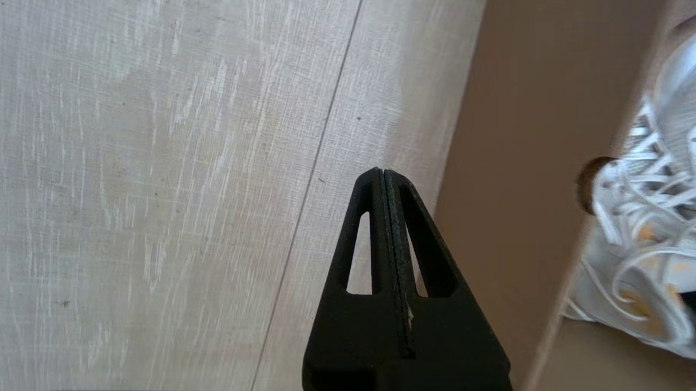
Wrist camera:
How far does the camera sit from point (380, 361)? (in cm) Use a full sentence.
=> From where the picture was taken, point (380, 361) is about 6.8cm away.
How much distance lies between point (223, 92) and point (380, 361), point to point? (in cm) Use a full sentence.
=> The straight-line distance between point (223, 92) and point (380, 361) is 19.1cm.
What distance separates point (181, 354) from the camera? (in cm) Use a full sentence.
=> Point (181, 354) is at a depth of 26.1cm.
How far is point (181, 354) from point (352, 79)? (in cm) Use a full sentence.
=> The actual distance between point (181, 354) and point (352, 79) is close to 22.3cm.
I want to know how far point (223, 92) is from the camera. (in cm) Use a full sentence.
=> In camera coordinates, point (223, 92) has a depth of 21.7cm.
